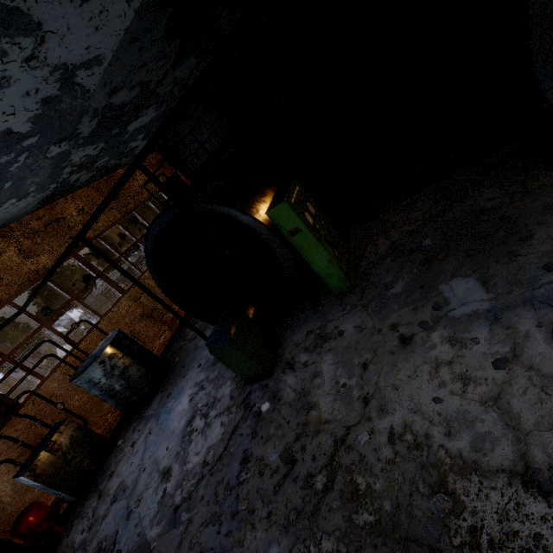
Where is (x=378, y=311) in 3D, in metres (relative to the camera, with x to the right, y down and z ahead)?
(1.85, 0.63, 4.99)

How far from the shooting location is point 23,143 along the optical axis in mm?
6512

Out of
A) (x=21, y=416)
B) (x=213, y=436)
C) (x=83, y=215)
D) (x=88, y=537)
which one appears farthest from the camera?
(x=83, y=215)

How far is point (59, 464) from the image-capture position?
7.18m

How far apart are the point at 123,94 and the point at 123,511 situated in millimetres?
10698

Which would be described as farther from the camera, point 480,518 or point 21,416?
point 21,416

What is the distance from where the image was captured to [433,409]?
328 cm

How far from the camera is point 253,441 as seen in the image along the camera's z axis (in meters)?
4.80

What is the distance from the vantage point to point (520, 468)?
2.48m

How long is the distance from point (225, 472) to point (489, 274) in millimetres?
5282

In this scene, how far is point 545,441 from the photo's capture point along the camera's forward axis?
2.50 meters

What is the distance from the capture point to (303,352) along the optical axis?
5.56m

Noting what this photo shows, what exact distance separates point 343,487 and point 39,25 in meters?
8.05

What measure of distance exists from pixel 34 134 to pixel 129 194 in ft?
24.9

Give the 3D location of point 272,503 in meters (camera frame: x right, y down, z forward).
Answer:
(-0.05, 3.11, 3.79)

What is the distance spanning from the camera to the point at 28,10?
161 inches

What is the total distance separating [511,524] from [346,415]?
193 cm

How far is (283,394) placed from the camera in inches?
201

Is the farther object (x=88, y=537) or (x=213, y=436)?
(x=88, y=537)

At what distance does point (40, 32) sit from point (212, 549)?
838 centimetres

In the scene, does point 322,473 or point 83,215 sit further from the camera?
point 83,215

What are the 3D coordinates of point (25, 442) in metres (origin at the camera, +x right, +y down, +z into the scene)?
(-6.63, 4.40, 7.31)

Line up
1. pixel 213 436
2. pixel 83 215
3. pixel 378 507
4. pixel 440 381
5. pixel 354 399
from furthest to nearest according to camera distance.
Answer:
pixel 83 215 → pixel 213 436 → pixel 354 399 → pixel 440 381 → pixel 378 507
